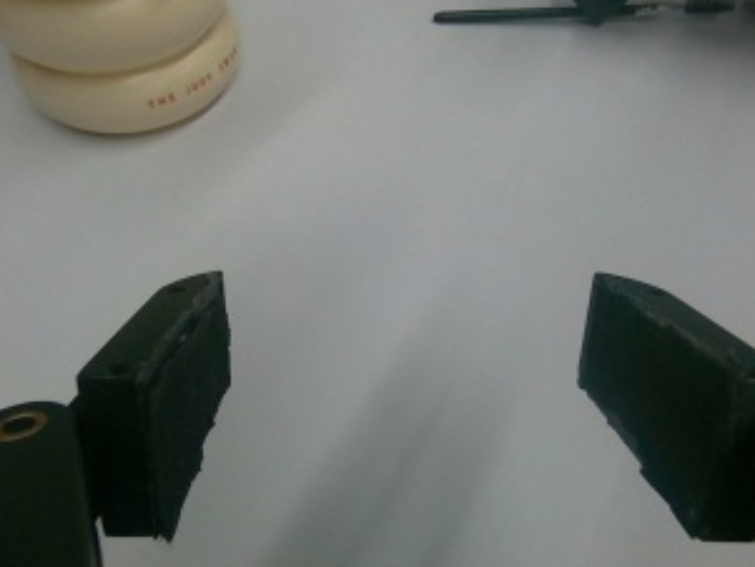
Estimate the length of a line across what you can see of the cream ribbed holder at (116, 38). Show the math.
Actual size ≈ 8.9 cm
Edges: (13, 52), (237, 52)
Apparent size = 237 - 13 = 224 px
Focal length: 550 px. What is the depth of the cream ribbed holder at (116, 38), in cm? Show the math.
Distance from the camera = focal length × actual size / apparent size = 550 × 8.9 / 224 = 21.9 cm
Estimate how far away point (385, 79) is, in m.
0.278
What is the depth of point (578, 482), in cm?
17.4
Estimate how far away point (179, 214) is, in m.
0.226
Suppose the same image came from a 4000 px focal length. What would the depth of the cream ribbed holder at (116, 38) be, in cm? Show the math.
Distance from the camera = focal length × actual size / apparent size = 4000 × 8.9 / 224 = 158.9 cm
